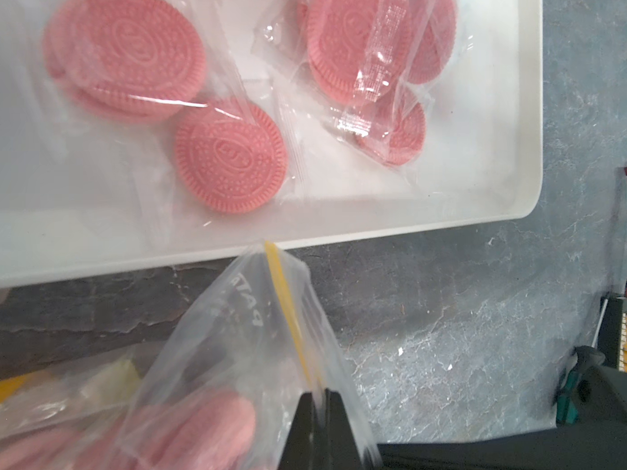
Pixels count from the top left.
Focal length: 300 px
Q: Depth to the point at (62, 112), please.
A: 100 mm
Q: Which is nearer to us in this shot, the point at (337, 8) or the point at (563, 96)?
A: The point at (337, 8)
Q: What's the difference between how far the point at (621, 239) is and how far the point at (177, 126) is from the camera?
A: 260 mm
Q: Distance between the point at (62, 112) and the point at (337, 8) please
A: 107 mm
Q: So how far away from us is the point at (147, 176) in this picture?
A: 112 mm
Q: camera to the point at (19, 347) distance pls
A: 99 mm
